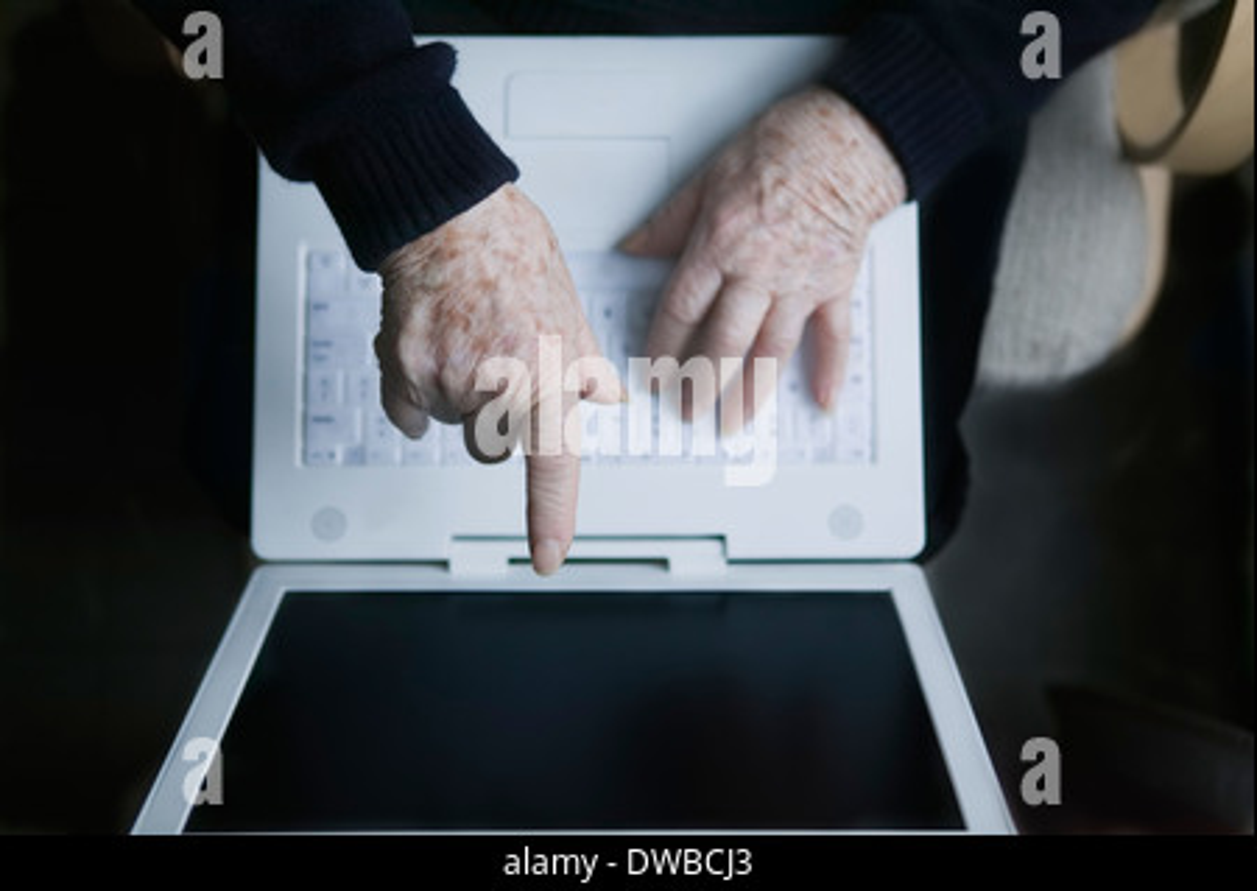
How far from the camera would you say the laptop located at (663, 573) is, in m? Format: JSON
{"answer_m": 0.816}
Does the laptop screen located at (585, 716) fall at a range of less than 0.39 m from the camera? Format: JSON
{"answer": false}
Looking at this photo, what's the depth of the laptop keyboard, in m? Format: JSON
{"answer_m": 0.807}
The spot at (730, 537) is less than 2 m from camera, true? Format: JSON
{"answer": true}
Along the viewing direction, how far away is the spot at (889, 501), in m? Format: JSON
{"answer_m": 0.815}
